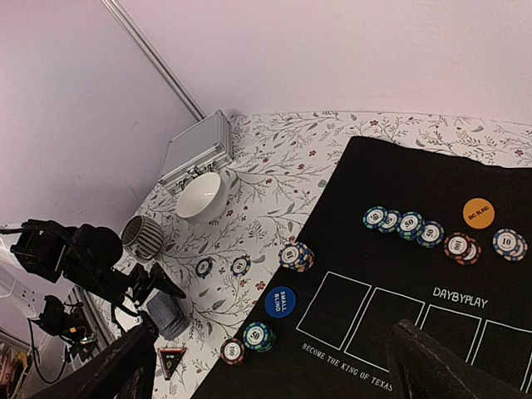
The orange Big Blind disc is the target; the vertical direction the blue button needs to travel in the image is up.
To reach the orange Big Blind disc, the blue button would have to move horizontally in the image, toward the right.
